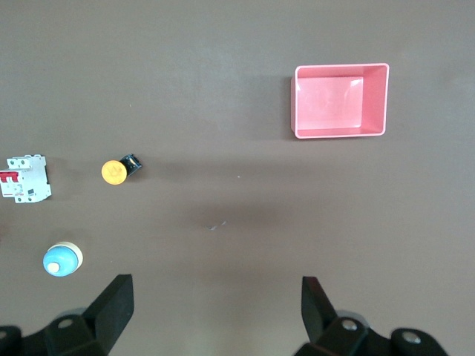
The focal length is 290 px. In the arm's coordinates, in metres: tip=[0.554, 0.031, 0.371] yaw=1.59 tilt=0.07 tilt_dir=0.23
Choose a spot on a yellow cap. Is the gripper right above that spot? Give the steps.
Yellow cap: pixel (114, 172)
Going straight down, the gripper lands at: (228, 173)
Gap right in the image ≈ -0.176 m
Gap up in the image ≈ 0.019 m
Image right, in the arm's axes = (cos(yaw), sin(yaw)) = (cos(1.59), sin(1.59)) = (-0.019, 1.000)
Image up, in the arm's axes = (-sin(yaw), cos(yaw)) = (-1.000, -0.019)
Move = gap right × image right + gap up × image up = -0.176 × (-0.019, 1.000) + 0.019 × (-1.000, -0.019) = (-0.016, -0.176) m
New position = tip + move = (0.554, 0.031) + (-0.016, -0.176) = (0.538, -0.145) m
Distance to move = √((-0.016)² + (-0.176)²) = 0.177 m
Lined up (within 0.02 m)? 0.177 ≥ 0.02, so no
